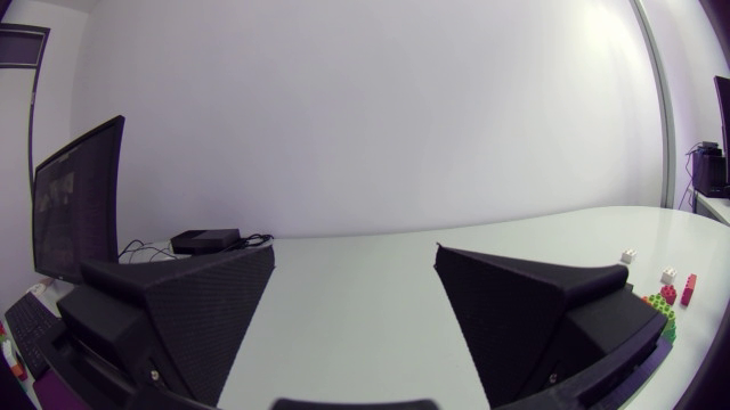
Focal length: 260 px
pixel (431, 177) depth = 75 centimeters
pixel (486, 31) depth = 64 centimeters
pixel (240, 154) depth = 80 centimeters
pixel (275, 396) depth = 21 centimeters
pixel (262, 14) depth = 68 centimeters
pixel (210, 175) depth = 83 centimeters
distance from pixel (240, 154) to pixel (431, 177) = 62 centimeters
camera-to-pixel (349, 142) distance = 76 centimeters
